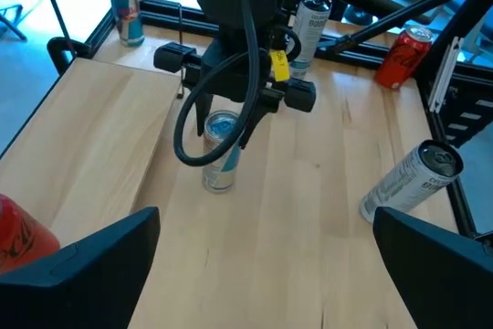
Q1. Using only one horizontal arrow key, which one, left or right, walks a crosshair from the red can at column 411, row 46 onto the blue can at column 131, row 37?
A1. left

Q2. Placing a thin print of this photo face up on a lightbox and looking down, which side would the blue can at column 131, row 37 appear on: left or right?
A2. left

